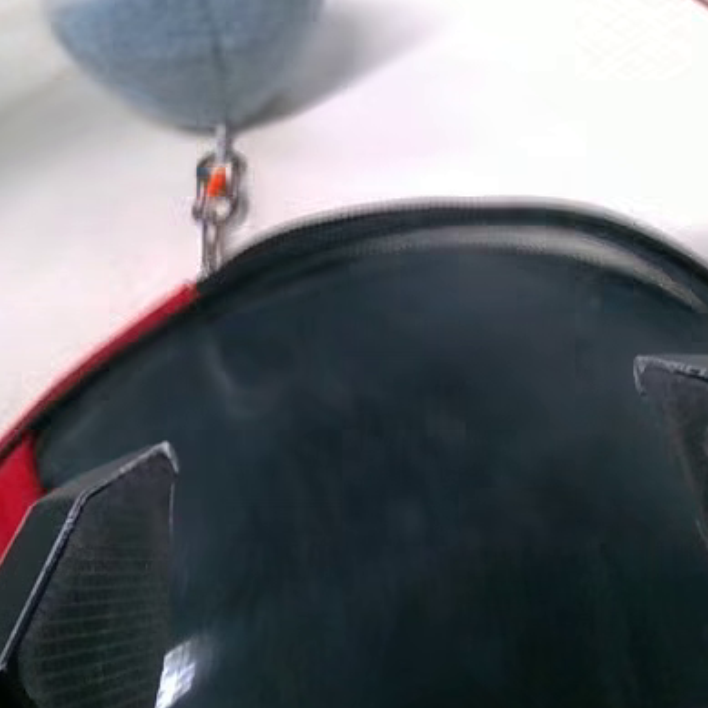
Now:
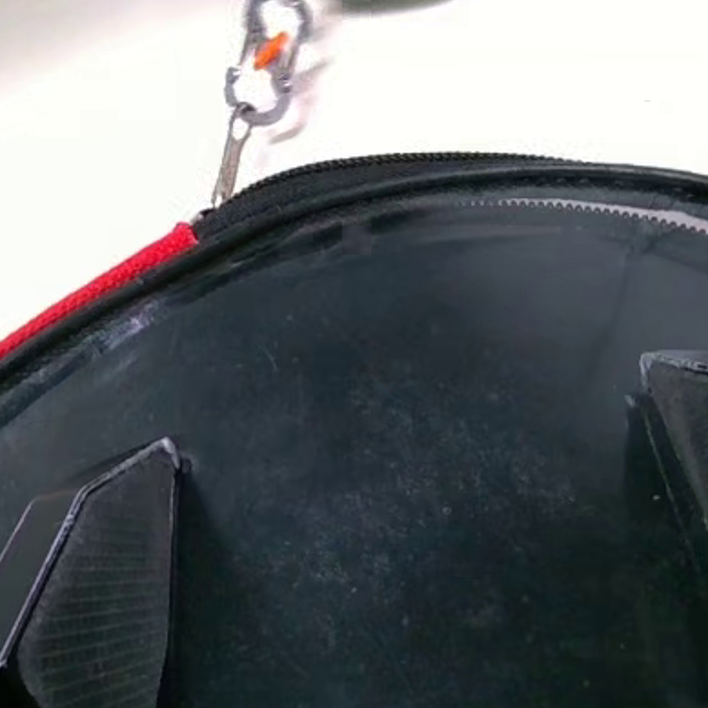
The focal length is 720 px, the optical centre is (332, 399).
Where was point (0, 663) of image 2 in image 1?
on the gripper
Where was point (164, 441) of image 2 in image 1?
on the gripper
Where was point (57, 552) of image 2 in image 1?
on the gripper
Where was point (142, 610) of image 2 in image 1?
on the gripper
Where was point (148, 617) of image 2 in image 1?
on the gripper
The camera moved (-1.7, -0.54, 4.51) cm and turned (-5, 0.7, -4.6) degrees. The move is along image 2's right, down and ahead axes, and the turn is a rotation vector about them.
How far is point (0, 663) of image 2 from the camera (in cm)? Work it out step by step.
In image 1: it moves with the camera, so can't triangulate
Depth by eye: about 5.9 cm
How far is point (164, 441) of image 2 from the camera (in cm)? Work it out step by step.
In image 1: it moves with the camera, so can't triangulate
Depth by eye: about 10.5 cm
